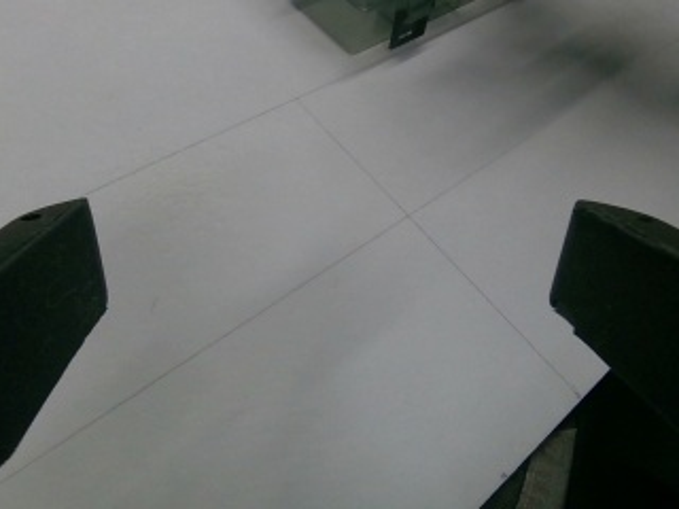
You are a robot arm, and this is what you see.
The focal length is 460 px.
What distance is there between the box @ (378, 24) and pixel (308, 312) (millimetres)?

175

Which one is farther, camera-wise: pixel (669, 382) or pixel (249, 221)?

pixel (249, 221)

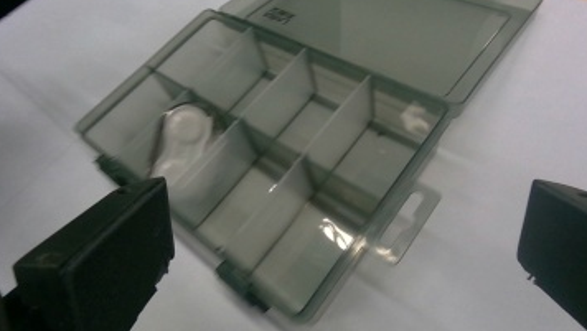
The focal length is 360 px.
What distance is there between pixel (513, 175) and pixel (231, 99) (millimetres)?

191

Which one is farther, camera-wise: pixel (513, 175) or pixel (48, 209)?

pixel (48, 209)

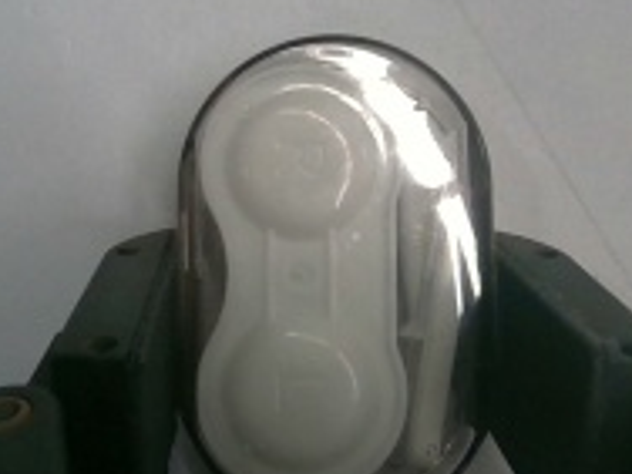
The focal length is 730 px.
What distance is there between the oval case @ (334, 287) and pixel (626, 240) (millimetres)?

56

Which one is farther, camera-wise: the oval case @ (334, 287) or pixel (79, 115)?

pixel (79, 115)

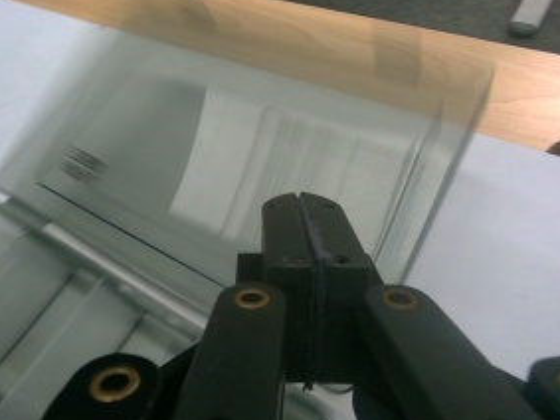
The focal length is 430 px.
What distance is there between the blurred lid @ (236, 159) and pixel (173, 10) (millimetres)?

203

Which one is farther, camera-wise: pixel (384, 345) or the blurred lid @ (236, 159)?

blurred lid @ (236, 159)

